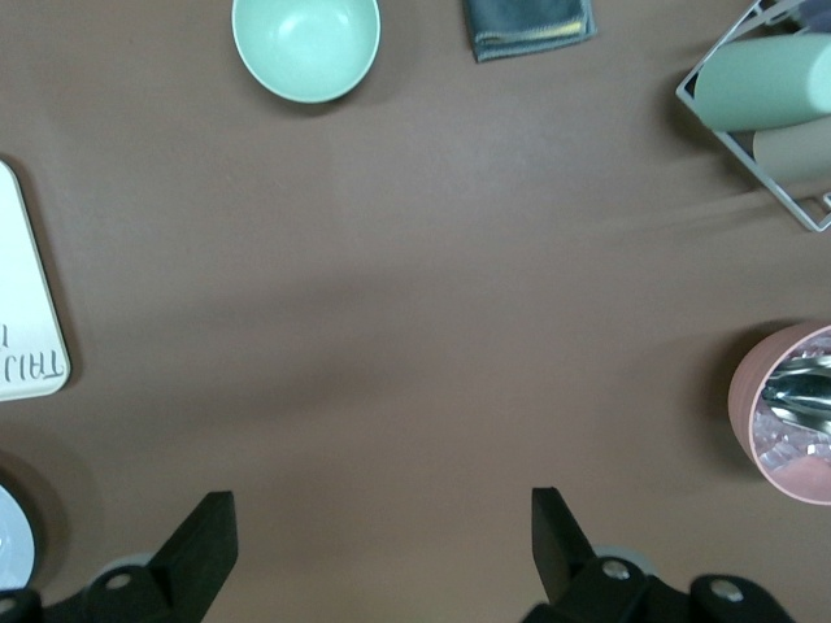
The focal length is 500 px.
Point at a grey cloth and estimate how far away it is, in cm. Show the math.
Position in the image: (531, 26)
Endpoints: (469, 31), (595, 31)
Span in pixels = 595 - 469 = 126 px
Actual span ≈ 12.9 cm
Depth = focal length * actual span / span in pixels = 500 * 12.9 / 126 = 51.2 cm
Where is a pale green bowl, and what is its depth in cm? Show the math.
Position in the image: (307, 44)
Endpoints: (238, 51), (377, 51)
Span in pixels = 377 - 238 = 139 px
Actual span ≈ 12.9 cm
Depth = focal length * actual span / span in pixels = 500 * 12.9 / 139 = 46.4 cm
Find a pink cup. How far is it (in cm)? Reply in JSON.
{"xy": [788, 408], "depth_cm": 53.5}
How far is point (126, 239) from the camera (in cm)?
54.3
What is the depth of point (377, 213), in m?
0.54
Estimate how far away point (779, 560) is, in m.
0.64
